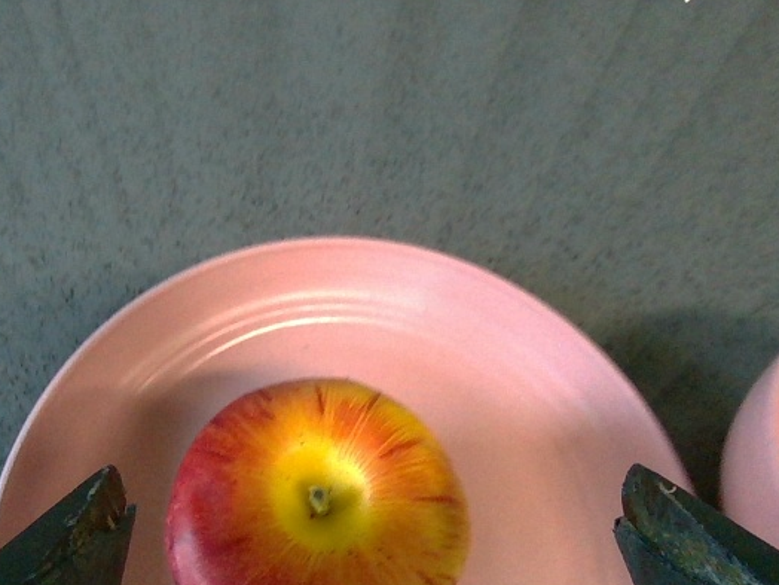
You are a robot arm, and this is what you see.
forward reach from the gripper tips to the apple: 0.008 meters
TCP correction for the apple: left: 0.007 meters; down: 0.022 meters
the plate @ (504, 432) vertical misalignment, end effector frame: down: 0.055 meters
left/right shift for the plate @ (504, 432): right: 0.057 meters
